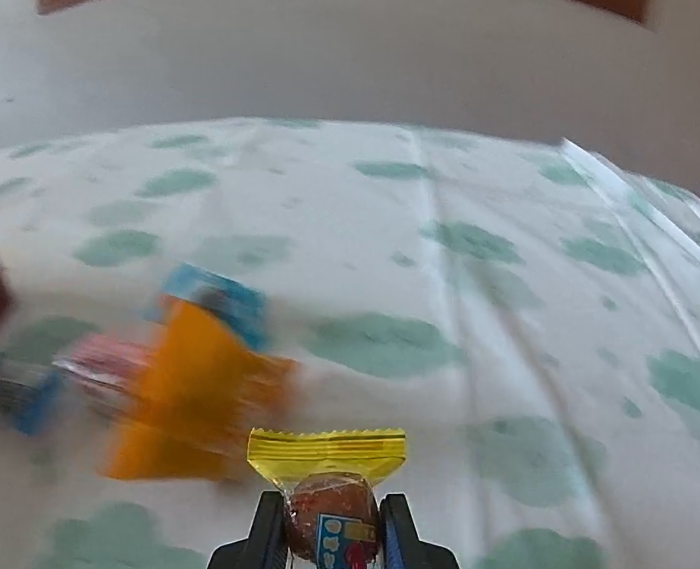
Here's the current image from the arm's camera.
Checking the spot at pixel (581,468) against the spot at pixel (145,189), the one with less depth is the spot at pixel (581,468).
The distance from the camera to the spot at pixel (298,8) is 96.9 cm.
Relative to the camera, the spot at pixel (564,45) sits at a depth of 93.2 cm.
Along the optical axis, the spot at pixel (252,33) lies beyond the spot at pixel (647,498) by 85.3 cm.
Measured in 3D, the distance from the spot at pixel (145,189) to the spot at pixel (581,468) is 36.7 cm.
